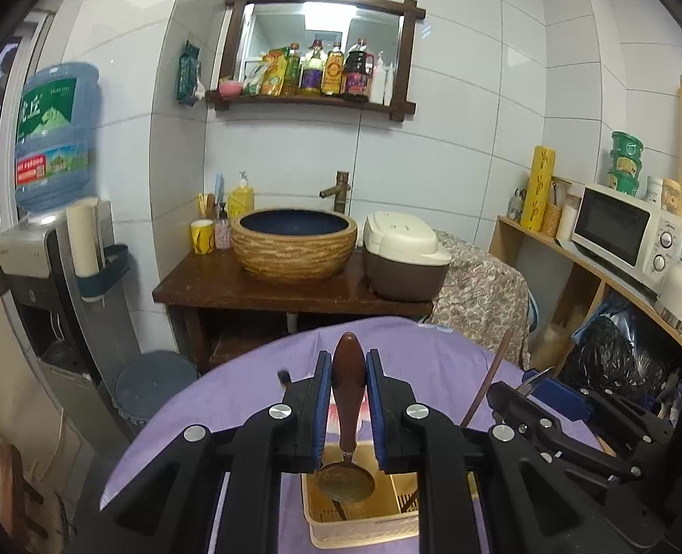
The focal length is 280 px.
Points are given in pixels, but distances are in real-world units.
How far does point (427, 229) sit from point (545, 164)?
677 mm

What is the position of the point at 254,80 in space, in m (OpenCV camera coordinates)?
(-0.300, -0.674, 0.758)

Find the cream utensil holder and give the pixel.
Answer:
(362,531)

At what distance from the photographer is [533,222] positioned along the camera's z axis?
0.935 m

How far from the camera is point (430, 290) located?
0.720m

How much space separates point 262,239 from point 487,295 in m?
0.633

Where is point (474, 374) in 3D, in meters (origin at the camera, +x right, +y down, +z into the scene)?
(0.255, 0.186, 0.474)

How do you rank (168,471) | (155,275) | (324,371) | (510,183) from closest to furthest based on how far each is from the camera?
(168,471)
(324,371)
(155,275)
(510,183)

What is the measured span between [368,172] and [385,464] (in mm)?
1074

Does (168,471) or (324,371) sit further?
(324,371)

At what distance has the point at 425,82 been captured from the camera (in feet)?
2.875

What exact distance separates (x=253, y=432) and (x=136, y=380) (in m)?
0.875

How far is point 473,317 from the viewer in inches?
29.21

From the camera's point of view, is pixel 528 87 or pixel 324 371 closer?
pixel 324 371

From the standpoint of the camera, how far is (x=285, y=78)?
0.779 m

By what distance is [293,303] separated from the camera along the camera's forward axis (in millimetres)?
702

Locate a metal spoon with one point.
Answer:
(347, 479)

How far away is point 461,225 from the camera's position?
115.4 cm

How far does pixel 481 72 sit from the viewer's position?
849mm
